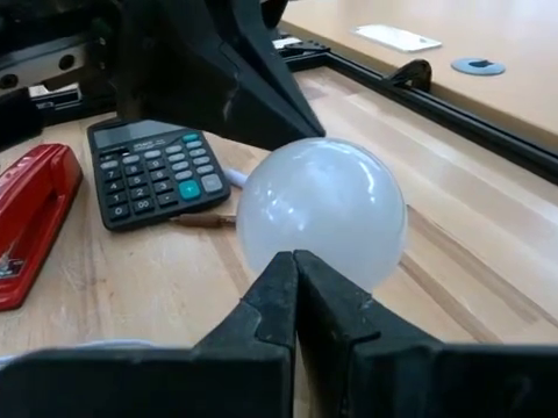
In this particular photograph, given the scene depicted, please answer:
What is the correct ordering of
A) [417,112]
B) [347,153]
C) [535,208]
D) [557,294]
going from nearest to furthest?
[347,153]
[557,294]
[535,208]
[417,112]

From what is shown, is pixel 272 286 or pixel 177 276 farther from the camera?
pixel 177 276

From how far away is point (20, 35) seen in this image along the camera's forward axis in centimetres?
11.8

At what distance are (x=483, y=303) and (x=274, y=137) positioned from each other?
20.2 centimetres

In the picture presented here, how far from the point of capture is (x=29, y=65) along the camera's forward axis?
0.383ft

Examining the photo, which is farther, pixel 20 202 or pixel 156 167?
pixel 156 167

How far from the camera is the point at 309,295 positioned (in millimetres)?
84

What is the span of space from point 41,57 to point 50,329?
205 mm

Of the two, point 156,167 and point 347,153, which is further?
point 156,167

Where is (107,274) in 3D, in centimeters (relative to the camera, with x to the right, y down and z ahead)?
(-13.5, 5.2, 29.1)

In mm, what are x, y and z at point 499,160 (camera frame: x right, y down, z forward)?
(228, -50, 403)

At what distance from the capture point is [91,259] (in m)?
0.30

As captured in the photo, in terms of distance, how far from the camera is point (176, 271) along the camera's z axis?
0.29 metres

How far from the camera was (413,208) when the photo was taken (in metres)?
0.34

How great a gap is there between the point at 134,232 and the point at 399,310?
225 mm

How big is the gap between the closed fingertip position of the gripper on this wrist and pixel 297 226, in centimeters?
1.8

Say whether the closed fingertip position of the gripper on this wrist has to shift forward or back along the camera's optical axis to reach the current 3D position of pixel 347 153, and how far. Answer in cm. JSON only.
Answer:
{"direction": "forward", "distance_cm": 2.6}

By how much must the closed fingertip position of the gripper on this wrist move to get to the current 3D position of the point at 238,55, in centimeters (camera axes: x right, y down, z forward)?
(-2.0, -7.7, 3.2)

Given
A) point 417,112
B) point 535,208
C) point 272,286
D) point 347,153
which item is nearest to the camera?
point 272,286

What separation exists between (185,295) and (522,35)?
2.602ft

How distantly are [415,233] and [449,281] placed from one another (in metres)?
0.05

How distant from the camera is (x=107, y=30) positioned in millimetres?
131

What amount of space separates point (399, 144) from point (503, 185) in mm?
114

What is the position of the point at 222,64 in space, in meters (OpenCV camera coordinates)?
(-0.020, -0.052, 0.136)

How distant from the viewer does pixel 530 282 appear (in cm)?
27.6

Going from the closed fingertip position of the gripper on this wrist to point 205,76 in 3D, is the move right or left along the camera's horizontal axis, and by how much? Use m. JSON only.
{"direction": "left", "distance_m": 0.033}

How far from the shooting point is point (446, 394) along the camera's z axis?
3.7cm
